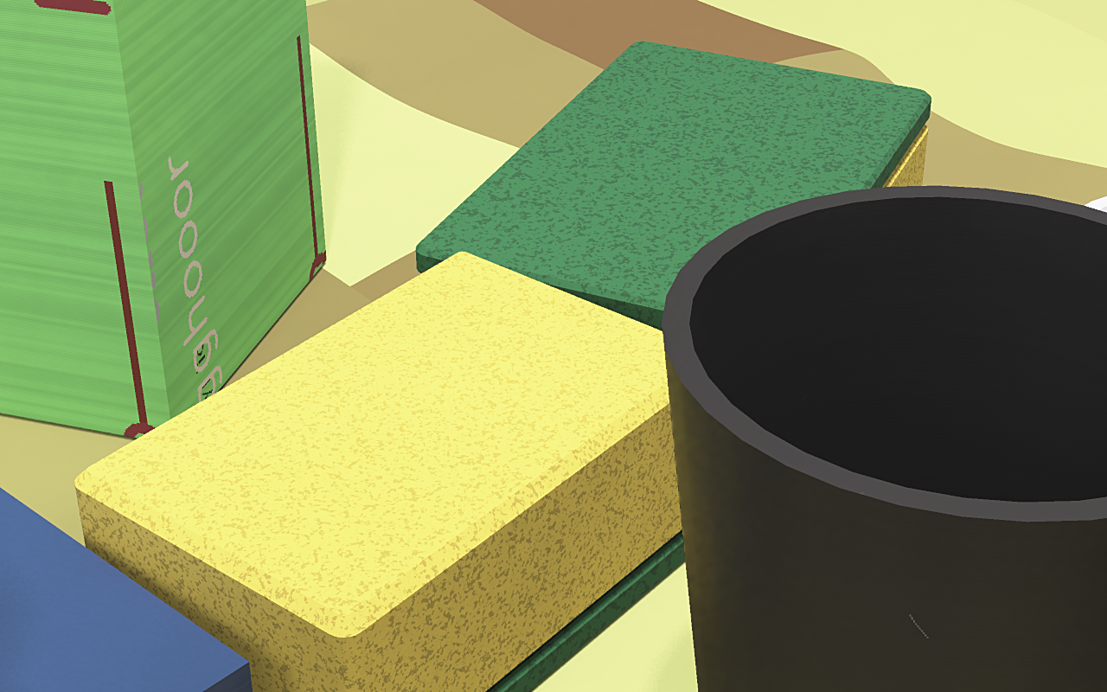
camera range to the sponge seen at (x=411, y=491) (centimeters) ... 27
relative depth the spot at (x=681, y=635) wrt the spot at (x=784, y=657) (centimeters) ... 10
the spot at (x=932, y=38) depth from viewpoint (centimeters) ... 50
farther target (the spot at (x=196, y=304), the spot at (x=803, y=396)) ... spot at (x=196, y=304)
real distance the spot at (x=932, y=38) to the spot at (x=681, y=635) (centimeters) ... 25
